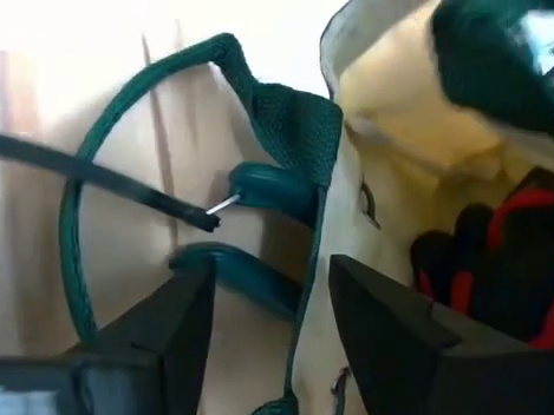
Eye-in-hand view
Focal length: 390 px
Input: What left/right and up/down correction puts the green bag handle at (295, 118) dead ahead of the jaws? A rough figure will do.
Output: 1 cm right, 4 cm up.
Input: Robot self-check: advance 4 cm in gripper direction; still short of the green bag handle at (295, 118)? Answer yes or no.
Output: No.
